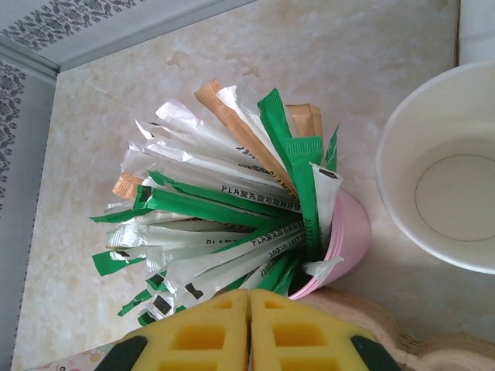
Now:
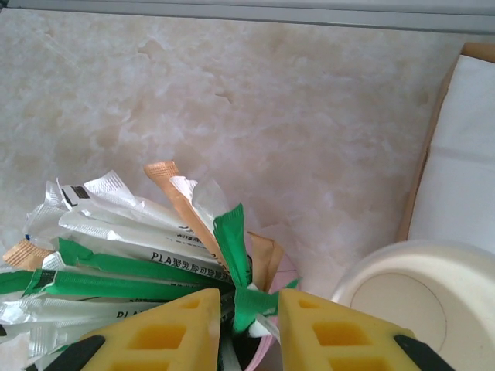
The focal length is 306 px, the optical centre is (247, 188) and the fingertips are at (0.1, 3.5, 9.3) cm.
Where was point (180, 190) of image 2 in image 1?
[227, 104]
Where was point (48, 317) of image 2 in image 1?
[155, 241]
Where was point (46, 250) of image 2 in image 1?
[140, 180]
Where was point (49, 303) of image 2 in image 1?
[153, 229]
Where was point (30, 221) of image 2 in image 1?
[124, 165]
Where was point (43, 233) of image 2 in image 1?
[136, 173]
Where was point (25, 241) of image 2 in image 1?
[125, 173]
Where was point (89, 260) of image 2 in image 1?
[173, 183]
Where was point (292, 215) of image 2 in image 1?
[342, 154]
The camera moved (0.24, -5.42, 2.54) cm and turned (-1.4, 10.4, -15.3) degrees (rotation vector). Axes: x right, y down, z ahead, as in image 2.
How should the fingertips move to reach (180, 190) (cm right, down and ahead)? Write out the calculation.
In image 1: (227, 104)
Lens distortion: small
Without the rotation = (227, 104) rotated by (1.4, -10.4, 15.3) degrees = (195, 84)
Parallax in y = 84 - 190 = -106 px
Pixels from centre = 84 - 188 = -104 px
Depth = (focal length * move down - pixels from centre * move ahead) / parallax = (306 * (-5.42) - (-104) * 2.54) / (-106) = (-1658.52 - (-264.16)) / (-106) = -1394.36 / (-106) = 13.2 cm
Right of the camera = (x - centre x) * depth / focal length = (180 - 247) * 13.2 / 306 = -2.9 cm
Down from the camera = (y - centre y) * depth / focal length = (190 - 188) * 13.2 / 306 = 0.1 cm
From the fingertips = (right, down, depth) - fingertips = (-2.9, 0.1, 13.2) - (0.1, 3.5, 9.3) = (-3.0, -3.4, 3.9) cm
Between the fingers? no
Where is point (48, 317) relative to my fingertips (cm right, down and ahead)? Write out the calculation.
In image 1: (155, 241)
Lens distortion: small
Without the rotation = (155, 241) rotated by (1.4, -10.4, 15.3) degrees = (80, 201)
Parallax in y = 201 - 317 = -116 px
Pixels from centre = 201 - 188 = 13 px
Depth = (focal length * move down - pixels from centre * move ahead) / parallax = (306 * (-5.42) - 13 * 2.54) / (-116) = (-1658.52 - 33.02) / (-116) = -1691.54 / (-116) = 14.6 cm
Right of the camera ~ -9.7 cm
Down from the camera ~ 6.2 cm
From the fingertips = (right, down, depth) - fingertips = (-9.7, 6.2, 14.6) - (0.1, 3.5, 9.3) = (-9.8, 2.7, 5.3) cm
Between the fingers? no
